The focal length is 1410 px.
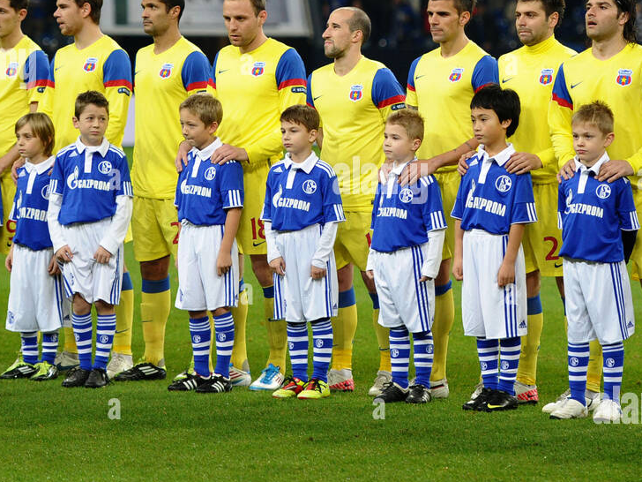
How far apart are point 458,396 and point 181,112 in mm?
2252

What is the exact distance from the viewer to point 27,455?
6.60m

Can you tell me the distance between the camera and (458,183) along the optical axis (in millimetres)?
7963

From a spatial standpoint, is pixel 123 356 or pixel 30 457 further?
pixel 123 356

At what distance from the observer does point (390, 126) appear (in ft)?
24.9

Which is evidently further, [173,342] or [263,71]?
[173,342]

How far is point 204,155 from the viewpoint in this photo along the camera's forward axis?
8.07 m

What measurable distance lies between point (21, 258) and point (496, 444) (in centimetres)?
333

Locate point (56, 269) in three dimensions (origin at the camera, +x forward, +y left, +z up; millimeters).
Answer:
(8452, 1570, -170)

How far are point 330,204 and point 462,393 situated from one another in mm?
1352

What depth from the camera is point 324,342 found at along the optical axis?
7.91 metres

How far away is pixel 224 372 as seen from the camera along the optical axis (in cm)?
825

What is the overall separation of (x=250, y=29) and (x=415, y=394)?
2.33 metres

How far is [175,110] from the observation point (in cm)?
853

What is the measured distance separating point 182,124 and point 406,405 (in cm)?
209

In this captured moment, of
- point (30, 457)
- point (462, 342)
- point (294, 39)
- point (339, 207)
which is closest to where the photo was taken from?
point (30, 457)

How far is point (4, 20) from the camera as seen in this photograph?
8988 mm

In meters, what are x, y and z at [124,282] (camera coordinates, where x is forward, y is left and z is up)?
(8.83, 1.22, -0.25)

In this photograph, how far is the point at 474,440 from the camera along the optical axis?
6.79 metres

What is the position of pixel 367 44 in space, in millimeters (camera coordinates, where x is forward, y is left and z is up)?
(24552, -810, 3432)

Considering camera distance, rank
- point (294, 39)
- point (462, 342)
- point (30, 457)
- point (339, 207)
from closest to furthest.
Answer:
1. point (30, 457)
2. point (339, 207)
3. point (462, 342)
4. point (294, 39)

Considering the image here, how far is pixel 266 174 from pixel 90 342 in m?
1.47

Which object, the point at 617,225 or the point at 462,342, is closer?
the point at 617,225
